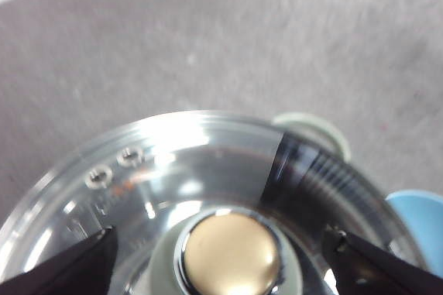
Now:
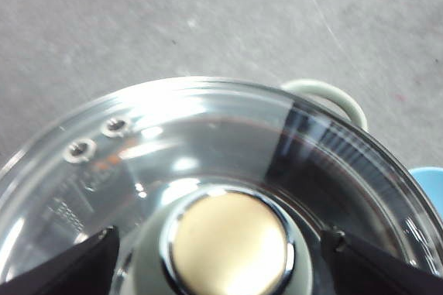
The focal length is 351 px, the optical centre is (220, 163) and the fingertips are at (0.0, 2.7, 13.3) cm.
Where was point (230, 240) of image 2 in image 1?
[232, 252]
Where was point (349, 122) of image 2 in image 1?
[335, 153]
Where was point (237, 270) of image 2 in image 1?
[238, 277]
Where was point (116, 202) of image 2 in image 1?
[126, 222]
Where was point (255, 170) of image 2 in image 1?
[252, 194]
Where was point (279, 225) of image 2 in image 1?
[274, 240]
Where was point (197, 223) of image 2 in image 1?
[204, 237]
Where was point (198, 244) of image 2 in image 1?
[206, 254]
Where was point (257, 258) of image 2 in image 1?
[254, 267]
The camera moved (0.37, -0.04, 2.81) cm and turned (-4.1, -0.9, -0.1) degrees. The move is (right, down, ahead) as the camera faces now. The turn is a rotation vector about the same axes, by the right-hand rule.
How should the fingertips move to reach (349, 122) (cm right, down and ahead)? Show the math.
In image 1: (335, 153)
Lens distortion: small
With the camera's turn undone = (335, 153) rotated by (4.1, 0.9, 0.1) degrees = (342, 128)
Parallax in x = 342 - 349 = -7 px, too small to triangulate
Depth by eye ~ 21.9 cm
Right of the camera = (x - centre x) * depth / focal length = (349 - 220) * 21.9 / 351 = 8.0 cm
Down from the camera = (y - centre y) * depth / focal length = (122 - 163) * 21.9 / 351 = -2.6 cm
Offset = (right, down, depth) - fingertips = (8.0, -2.6, 21.9) - (0.0, 2.7, 13.3) = (8.0, -5.3, 8.6) cm
Between the fingers? no
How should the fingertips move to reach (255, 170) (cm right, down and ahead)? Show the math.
In image 1: (252, 194)
Lens distortion: small
With the camera's turn undone = (252, 194) rotated by (4.1, 0.9, 0.1) degrees = (257, 169)
Parallax in x = 257 - 255 = 2 px, too small to triangulate
Depth by eye ~ 25.2 cm
Right of the camera = (x - centre x) * depth / focal length = (255 - 220) * 25.2 / 351 = 2.5 cm
Down from the camera = (y - centre y) * depth / focal length = (170 - 163) * 25.2 / 351 = 0.5 cm
Offset = (right, down, depth) - fingertips = (2.5, 0.5, 25.2) - (0.0, 2.7, 13.3) = (2.5, -2.2, 11.9) cm
Between the fingers? no
